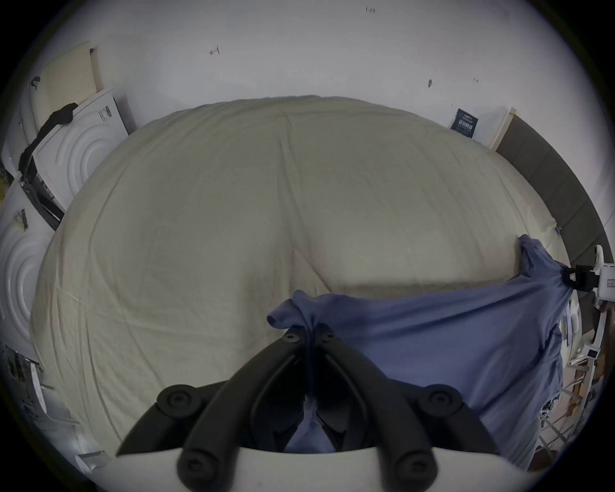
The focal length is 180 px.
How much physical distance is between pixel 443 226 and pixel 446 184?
0.448 ft

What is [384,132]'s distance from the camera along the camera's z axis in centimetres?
38.4

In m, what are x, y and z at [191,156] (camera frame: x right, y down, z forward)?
(-0.247, -0.192, 0.304)

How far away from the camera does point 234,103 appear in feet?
1.72

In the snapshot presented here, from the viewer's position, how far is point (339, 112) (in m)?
0.44

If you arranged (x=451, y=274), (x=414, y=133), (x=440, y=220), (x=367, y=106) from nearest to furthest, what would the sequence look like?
(x=451, y=274)
(x=440, y=220)
(x=414, y=133)
(x=367, y=106)

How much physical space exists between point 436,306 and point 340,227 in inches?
5.59

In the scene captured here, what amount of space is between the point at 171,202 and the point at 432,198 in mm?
434

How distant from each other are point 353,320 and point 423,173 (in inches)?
12.62

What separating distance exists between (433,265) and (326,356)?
0.20m

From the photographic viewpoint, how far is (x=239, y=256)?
0.19 m

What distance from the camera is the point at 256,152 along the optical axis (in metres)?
0.30

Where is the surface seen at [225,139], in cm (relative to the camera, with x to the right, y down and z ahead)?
(-18.3, -23.8, 33.4)

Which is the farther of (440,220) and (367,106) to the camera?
(367,106)

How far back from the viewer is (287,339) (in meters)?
0.09

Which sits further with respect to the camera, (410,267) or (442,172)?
(442,172)

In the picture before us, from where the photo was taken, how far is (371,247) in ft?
0.67

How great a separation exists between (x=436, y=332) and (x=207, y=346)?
22.9 cm

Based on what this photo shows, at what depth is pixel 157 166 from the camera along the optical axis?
296 millimetres

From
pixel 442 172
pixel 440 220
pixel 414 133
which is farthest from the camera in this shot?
pixel 414 133

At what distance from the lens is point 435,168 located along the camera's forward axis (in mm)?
316

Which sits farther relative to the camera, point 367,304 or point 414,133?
point 414,133

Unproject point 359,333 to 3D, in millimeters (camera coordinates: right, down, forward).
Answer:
(45, 76, 143)
